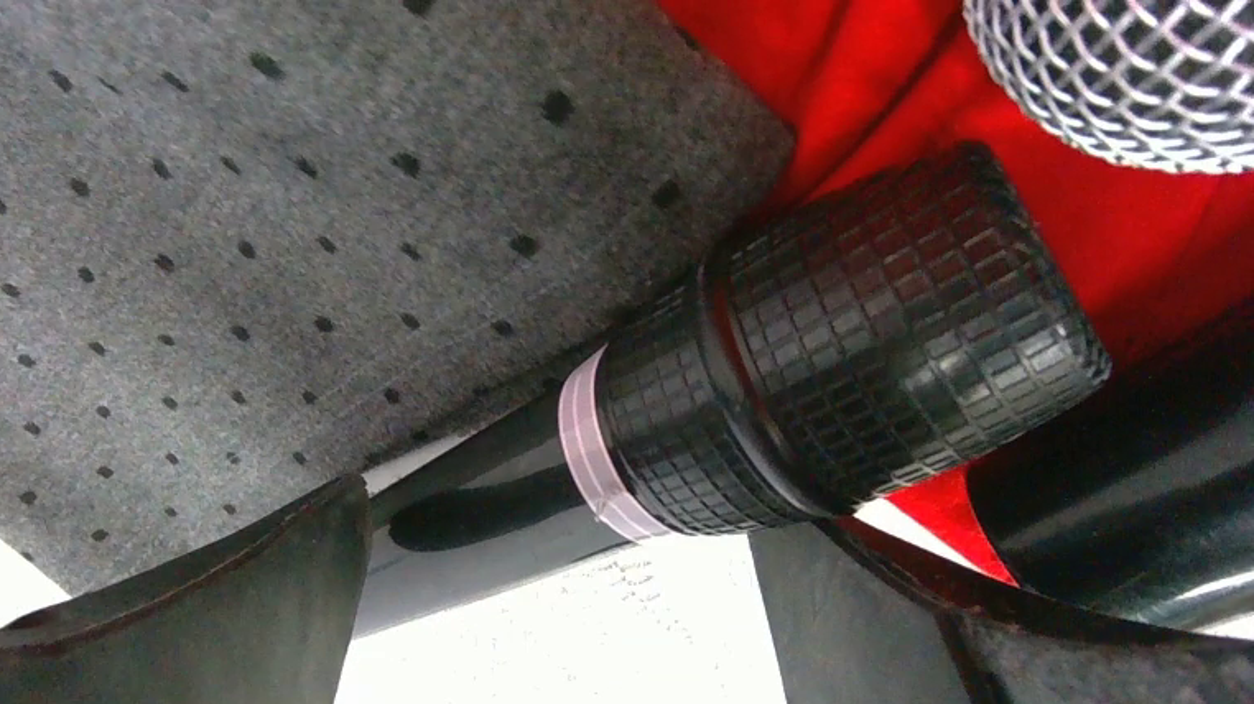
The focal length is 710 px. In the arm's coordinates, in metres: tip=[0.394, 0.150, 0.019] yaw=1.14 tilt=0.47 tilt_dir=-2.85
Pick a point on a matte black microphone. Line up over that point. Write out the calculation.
Matte black microphone: pixel (1124, 73)
Going straight down, the gripper lands at: (559, 490)
Error right in the image ≈ 0.067 m
Error up in the image ≈ 0.084 m
Image right, in the arm's axes = (cos(yaw), sin(yaw)) = (cos(1.14), sin(1.14)) = (0.418, 0.909)
Image up, in the arm's axes = (-sin(yaw), cos(yaw)) = (-0.909, 0.418)
Move = error right × image right + error up × image up = 0.067 × (0.418, 0.909) + 0.084 × (-0.909, 0.418) = (-0.048, 0.096) m
New position = tip + move = (0.394, 0.150) + (-0.048, 0.096) = (0.346, 0.246) m
Distance to move = √((-0.048)² + 0.096²) = 0.107 m
Lined up already (within 0.02 m)? 0.107 ≥ 0.02, so no
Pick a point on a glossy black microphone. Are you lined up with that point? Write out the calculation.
Glossy black microphone: pixel (868, 341)
Going straight down, the gripper lands at: (559, 490)
Error right in the image ≈ 0.051 m
Error up in the image ≈ 0.053 m
Image right, in the arm's axes = (cos(yaw), sin(yaw)) = (cos(1.14), sin(1.14)) = (0.418, 0.909)
Image up, in the arm's axes = (-sin(yaw), cos(yaw)) = (-0.909, 0.418)
Move = error right × image right + error up × image up = 0.051 × (0.418, 0.909) + 0.053 × (-0.909, 0.418) = (-0.027, 0.069) m
New position = tip + move = (0.394, 0.150) + (-0.027, 0.069) = (0.367, 0.219) m
Distance to move = √((-0.027)² + 0.069²) = 0.074 m
Lined up (within 0.02 m)? 0.074 ≥ 0.02, so no
